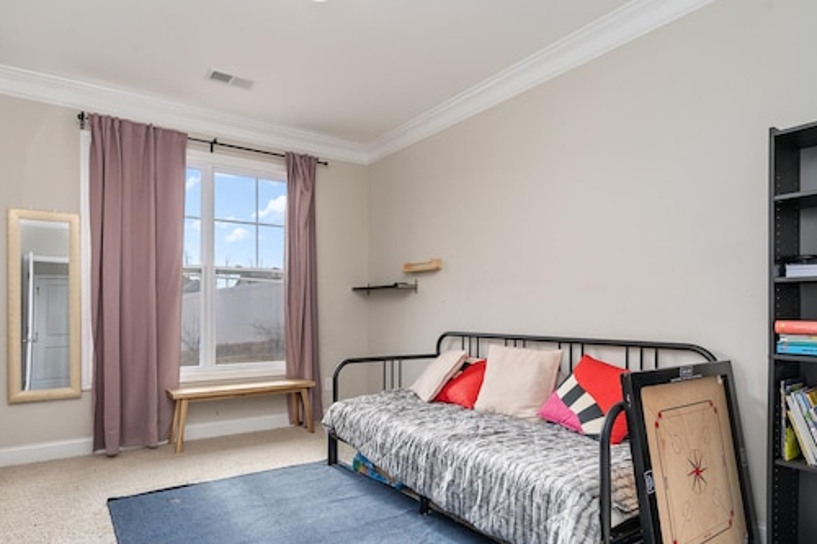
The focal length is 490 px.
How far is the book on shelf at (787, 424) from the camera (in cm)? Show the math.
Opposite edges: (791, 380), (794, 460)
Actual span: about 30.0 cm
Apparent span = sqrt((794 - 791)^2 + (460 - 380)^2) = 80 px
Distance = focal length * actual span / apparent span = 490 * 30.0 / 80 = 183.8 cm
